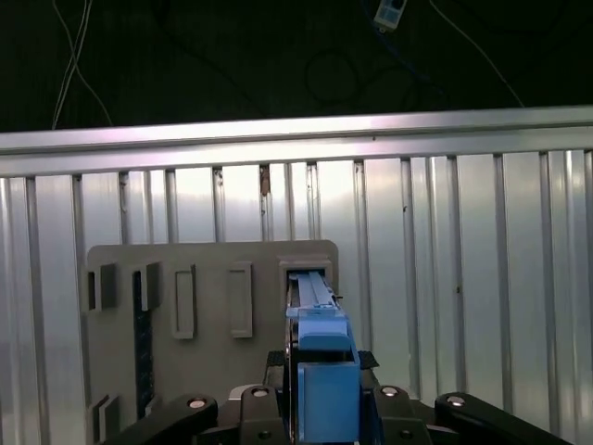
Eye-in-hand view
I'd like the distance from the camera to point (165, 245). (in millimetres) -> 305 millimetres.
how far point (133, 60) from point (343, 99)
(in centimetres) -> 67.4 centimetres.
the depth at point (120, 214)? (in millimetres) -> 312 millimetres.
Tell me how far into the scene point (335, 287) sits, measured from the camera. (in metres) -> 0.308 metres.
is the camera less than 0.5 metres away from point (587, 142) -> Yes.
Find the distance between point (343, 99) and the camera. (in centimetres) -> 115.6 centimetres.
